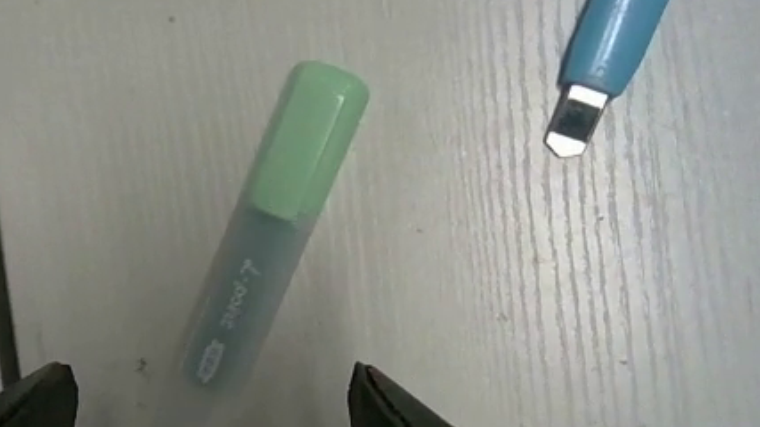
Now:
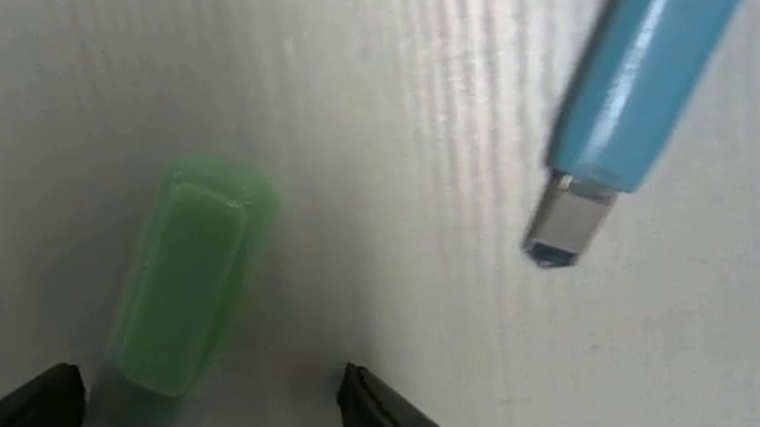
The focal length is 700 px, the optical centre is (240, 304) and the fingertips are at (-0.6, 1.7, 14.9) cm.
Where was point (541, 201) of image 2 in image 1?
[556, 108]
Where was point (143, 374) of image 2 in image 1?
[267, 203]
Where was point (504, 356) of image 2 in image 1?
[532, 222]
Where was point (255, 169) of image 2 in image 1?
[355, 80]
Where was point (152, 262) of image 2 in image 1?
[280, 128]
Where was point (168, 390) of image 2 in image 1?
[285, 213]
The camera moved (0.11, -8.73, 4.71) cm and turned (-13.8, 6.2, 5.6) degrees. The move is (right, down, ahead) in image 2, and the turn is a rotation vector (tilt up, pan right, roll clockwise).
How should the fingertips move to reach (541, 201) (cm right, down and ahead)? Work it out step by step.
Match in image 1: (556, 108)
Lens distortion: small
With the camera's turn undone = (556, 108) rotated by (13.8, -6.2, -5.6) degrees = (467, -107)
Disparity in y = -107 - 201 = -308 px
Pixels from centre = -107 - 304 = -411 px
Depth = (focal length * move down - pixels from centre * move ahead) / disparity = (700 * (-8.73) - (-411) * 4.71) / (-308) = (-6111 - (-1935.81)) / (-308) = -4175.19 / (-308) = 13.6 cm
Right of the camera = (x - centre x) * depth / focal length = (541 - 240) * 13.6 / 700 = 5.8 cm
Down from the camera = (y - centre y) * depth / focal length = (201 - 304) * 13.6 / 700 = -2.0 cm
From the fingertips = (right, down, depth) - fingertips = (5.8, -2.0, 13.6) - (-0.6, 1.7, 14.9) = (6.4, -3.7, -1.3) cm
If I closed now, would that point be between the fingertips? no
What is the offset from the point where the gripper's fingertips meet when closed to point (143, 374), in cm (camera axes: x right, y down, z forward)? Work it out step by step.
Match in image 1: (267, 203)
Lens distortion: small
With the camera's turn undone = (267, 203) rotated by (13.8, -6.2, -5.6) degrees = (171, 22)
Disparity in y = 22 - 374 = -352 px
Pixels from centre = 22 - 304 = -282 px
Depth = (focal length * move down - pixels from centre * move ahead) / disparity = (700 * (-8.73) - (-282) * 4.71) / (-352) = (-6111 - (-1328.22)) / (-352) = -4782.78 / (-352) = 13.6 cm
Right of the camera = (x - centre x) * depth / focal length = (143 - 240) * 13.6 / 700 = -1.9 cm
Down from the camera = (y - centre y) * depth / focal length = (374 - 304) * 13.6 / 700 = 1.4 cm
From the fingertips = (right, down, depth) - fingertips = (-1.9, 1.4, 13.6) - (-0.6, 1.7, 14.9) = (-1.3, -0.3, -1.3) cm
If I closed now, would that point be between the fingertips? maybe
